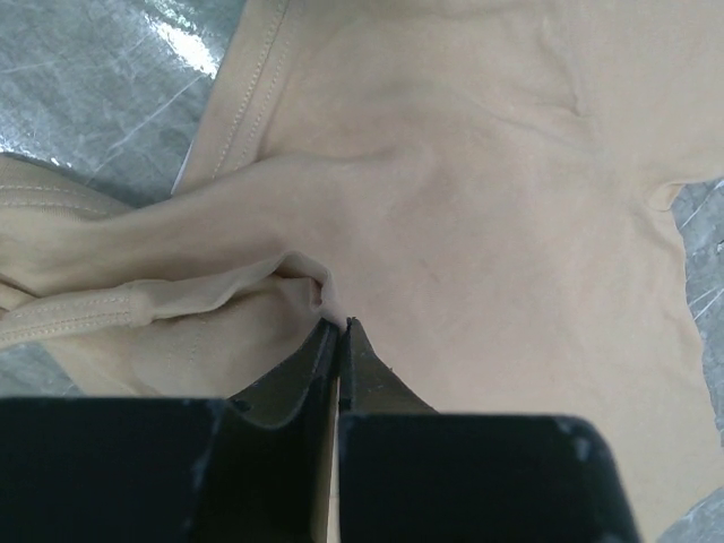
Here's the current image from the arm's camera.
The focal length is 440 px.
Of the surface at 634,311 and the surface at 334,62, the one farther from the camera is the surface at 634,311.
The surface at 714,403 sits 44.4cm from the camera.
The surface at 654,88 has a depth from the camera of 27.3cm.
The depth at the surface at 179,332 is 19.6cm.
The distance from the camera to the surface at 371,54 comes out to 20.4cm.
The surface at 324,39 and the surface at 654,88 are 21.4cm apart.
